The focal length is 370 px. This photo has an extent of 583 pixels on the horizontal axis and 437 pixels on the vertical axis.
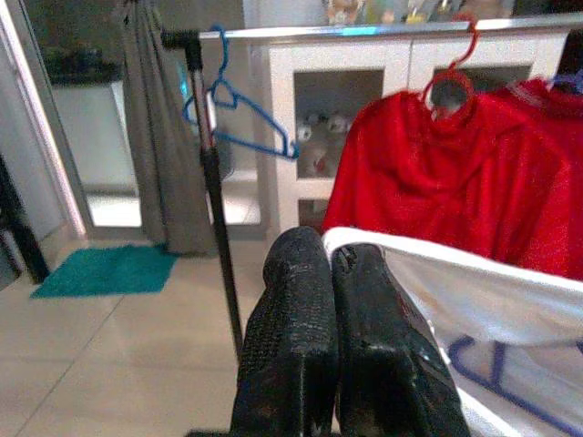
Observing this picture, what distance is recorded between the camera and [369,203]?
0.656m

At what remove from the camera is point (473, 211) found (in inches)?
20.46

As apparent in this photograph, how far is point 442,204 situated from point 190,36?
17.12 inches

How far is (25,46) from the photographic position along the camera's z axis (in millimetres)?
1322

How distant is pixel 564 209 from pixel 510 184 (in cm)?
6.7

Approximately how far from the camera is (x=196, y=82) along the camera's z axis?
0.541 metres

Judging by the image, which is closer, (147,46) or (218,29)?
(218,29)

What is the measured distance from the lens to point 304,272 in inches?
2.76

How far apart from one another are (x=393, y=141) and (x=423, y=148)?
0.046m

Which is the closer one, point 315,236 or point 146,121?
point 315,236

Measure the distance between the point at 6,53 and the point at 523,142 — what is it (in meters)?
1.651

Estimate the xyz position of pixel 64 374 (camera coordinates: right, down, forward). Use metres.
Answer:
(-0.621, 0.420, 0.992)

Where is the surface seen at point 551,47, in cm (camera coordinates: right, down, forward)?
(57.9, -38.6, 83.0)

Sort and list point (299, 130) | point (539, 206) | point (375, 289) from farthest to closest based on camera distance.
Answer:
point (299, 130) → point (539, 206) → point (375, 289)

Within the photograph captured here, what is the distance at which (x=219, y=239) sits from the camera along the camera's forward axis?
0.653 meters

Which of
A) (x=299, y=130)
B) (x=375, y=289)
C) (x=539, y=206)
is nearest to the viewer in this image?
(x=375, y=289)

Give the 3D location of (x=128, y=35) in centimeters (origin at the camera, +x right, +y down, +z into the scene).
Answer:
(-53.2, -59.1, 118.1)

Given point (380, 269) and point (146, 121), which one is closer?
point (380, 269)

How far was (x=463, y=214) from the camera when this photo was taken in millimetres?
531

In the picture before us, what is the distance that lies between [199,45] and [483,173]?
1.414ft

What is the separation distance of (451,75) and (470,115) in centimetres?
6.9

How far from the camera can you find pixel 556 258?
1.525 feet

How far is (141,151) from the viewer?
4.139 ft
